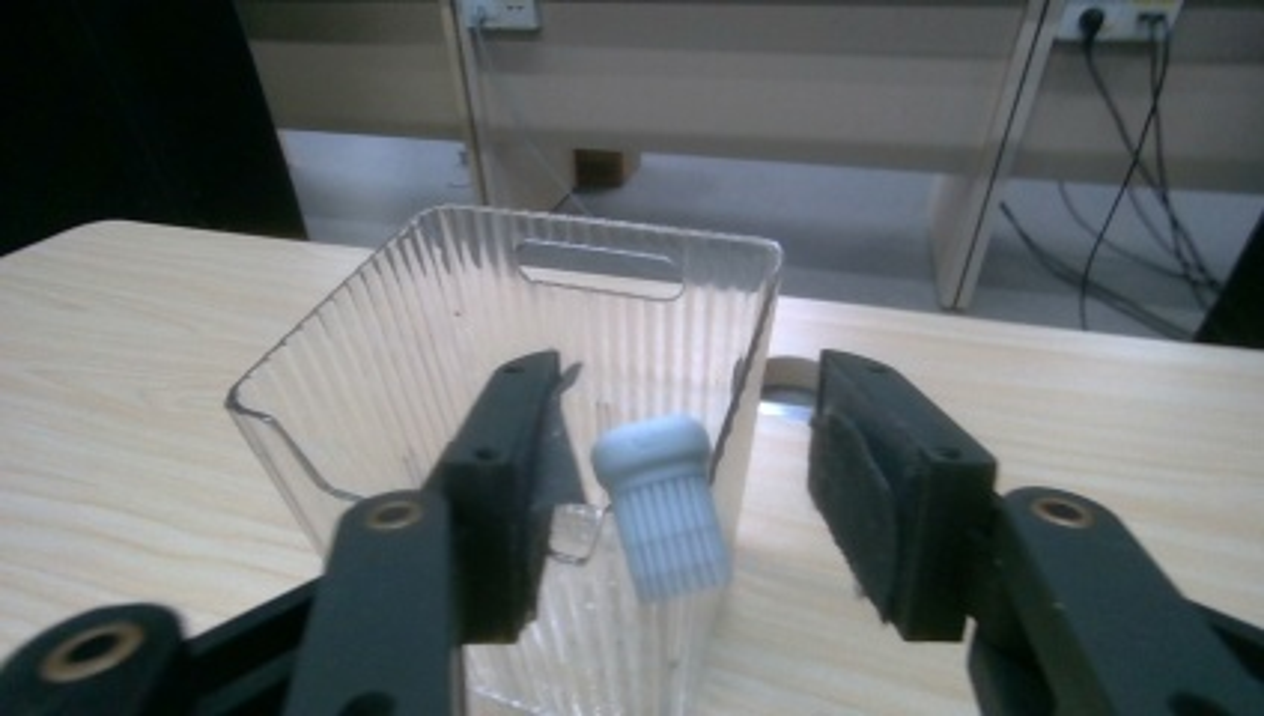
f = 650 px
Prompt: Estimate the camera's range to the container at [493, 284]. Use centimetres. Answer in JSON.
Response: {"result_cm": 20.7}

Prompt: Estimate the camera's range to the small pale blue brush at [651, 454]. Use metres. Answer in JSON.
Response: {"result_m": 0.058}

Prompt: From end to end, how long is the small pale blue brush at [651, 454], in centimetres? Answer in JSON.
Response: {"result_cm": 1.6}

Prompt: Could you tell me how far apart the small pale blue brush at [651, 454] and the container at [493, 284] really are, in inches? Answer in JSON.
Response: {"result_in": 6.3}

